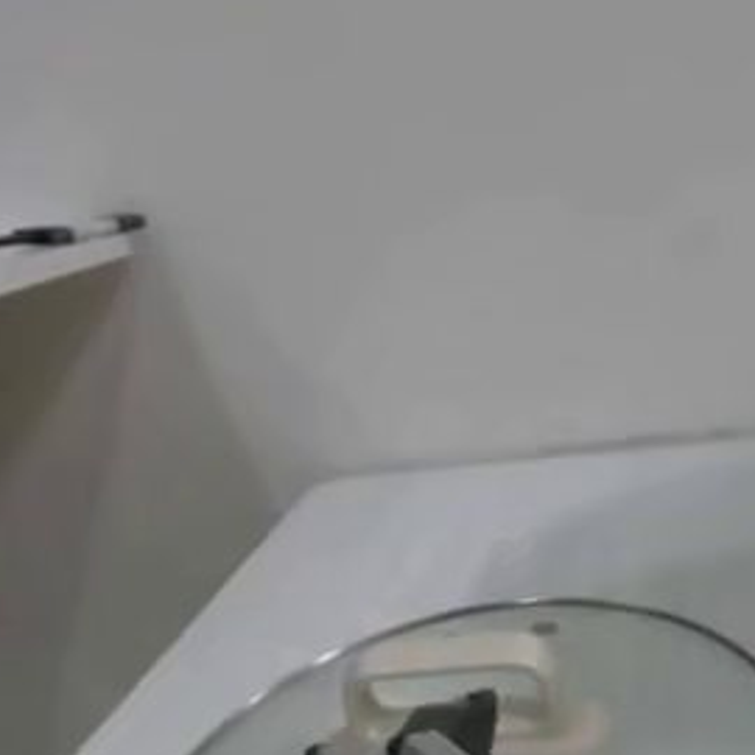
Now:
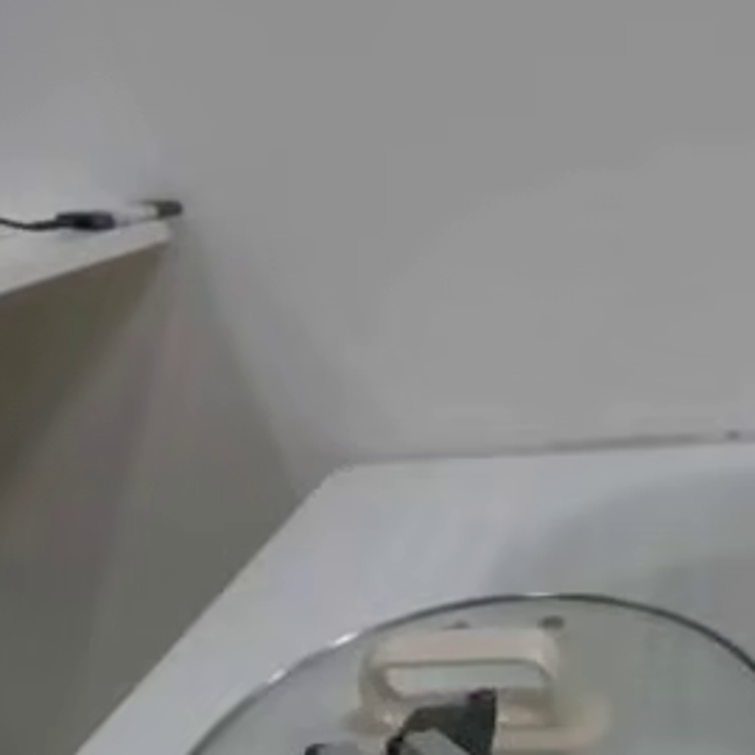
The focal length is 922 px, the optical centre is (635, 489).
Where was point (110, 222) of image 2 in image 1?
[69, 237]
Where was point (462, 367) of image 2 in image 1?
[441, 373]
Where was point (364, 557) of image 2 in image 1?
[347, 571]
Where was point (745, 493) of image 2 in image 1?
[736, 489]
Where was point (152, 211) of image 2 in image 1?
[114, 225]
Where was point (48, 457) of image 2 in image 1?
[17, 483]
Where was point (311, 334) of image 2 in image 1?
[284, 345]
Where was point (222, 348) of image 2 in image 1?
[192, 363]
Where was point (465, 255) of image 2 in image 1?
[439, 258]
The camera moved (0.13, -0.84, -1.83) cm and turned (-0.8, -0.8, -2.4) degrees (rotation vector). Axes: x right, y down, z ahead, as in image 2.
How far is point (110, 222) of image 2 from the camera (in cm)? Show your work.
In image 1: (69, 237)
Lens distortion: small
With the camera's turn undone = (69, 237) rotated by (0.8, 0.8, 2.4) degrees = (96, 202)
Shift in y = 202 - 222 = -20 px
Pixels from centre = 202 - 489 = -287 px
Depth = (focal length * move down - pixels from centre * move ahead) / shift = (922 * (-0.84) - (-287) * (-1.83)) / (-20) = (-774.48 - 525.21) / (-20) = -1299.69 / (-20) = 65.0 cm
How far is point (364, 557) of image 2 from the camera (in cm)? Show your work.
In image 1: (347, 571)
Lens distortion: small
With the camera's turn undone = (347, 571) rotated by (0.8, 0.8, 2.4) degrees = (358, 546)
Shift in y = 546 - 557 = -11 px
Pixels from centre = 546 - 489 = 57 px
Depth = (focal length * move down - pixels from centre * move ahead) / shift = (922 * (-0.84) - 57 * (-1.83)) / (-11) = (-774.48 - (-104.31)) / (-11) = -670.17 / (-11) = 60.9 cm
